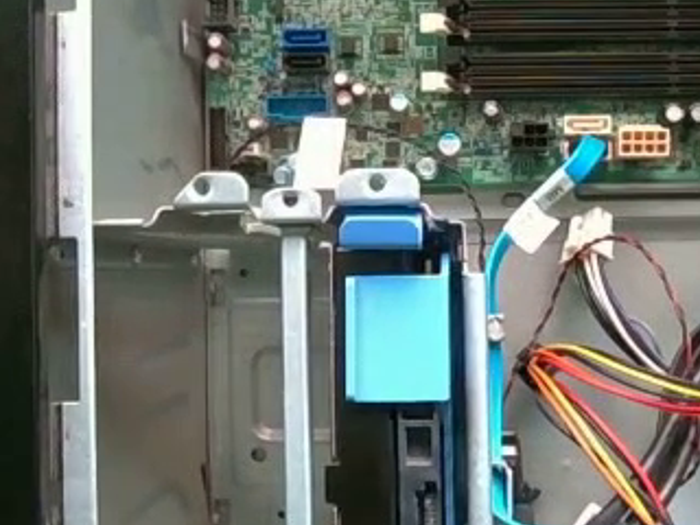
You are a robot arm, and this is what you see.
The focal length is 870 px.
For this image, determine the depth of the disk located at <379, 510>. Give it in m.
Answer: roughly 0.184 metres
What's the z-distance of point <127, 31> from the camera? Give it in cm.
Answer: roughly 26.6 centimetres
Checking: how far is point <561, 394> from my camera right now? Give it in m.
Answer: roughly 0.268 metres
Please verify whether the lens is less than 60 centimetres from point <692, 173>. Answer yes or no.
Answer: yes
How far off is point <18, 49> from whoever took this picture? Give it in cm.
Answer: roughly 17.3 centimetres
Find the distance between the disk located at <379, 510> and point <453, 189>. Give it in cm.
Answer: roughly 16.4 centimetres
